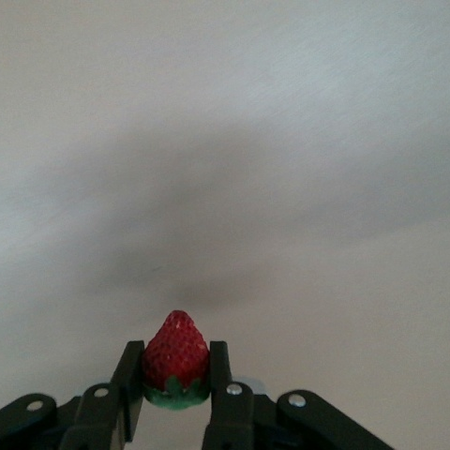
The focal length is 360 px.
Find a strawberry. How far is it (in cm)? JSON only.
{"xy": [176, 355], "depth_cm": 13.9}
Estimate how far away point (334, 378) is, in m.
0.292
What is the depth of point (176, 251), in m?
0.277
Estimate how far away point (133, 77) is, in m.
0.247
